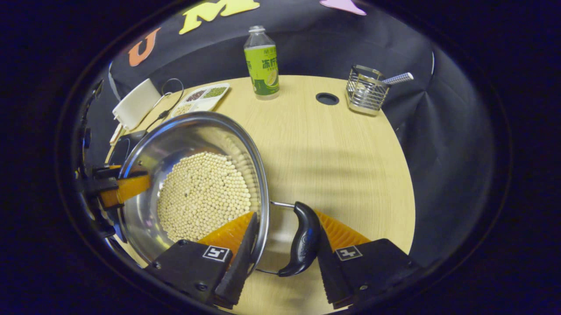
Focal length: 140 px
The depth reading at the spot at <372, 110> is 23.5 cm.
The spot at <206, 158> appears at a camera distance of 21.7 cm.
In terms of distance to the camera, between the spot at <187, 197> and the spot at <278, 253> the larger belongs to the spot at <187, 197>.
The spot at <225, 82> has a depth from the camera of 38.5 cm.
